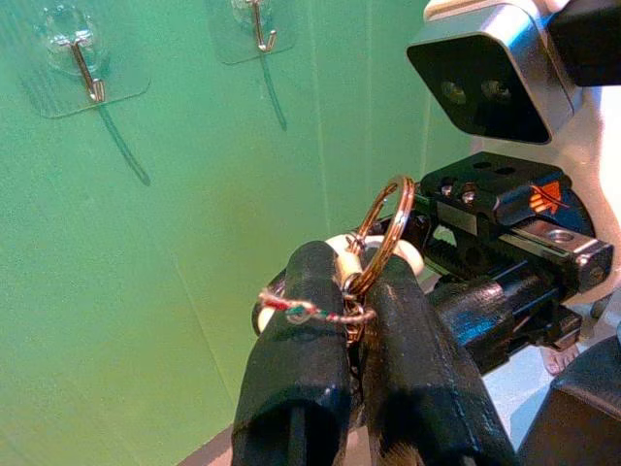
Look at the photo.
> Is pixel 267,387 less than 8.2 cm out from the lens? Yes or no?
Yes
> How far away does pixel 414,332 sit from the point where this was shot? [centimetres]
6.6 cm
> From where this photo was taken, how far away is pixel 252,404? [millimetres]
60 mm
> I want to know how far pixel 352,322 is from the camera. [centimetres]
7.2 cm
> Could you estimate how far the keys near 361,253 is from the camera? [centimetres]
9.6 cm
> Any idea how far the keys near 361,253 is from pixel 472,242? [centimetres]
4.5 cm
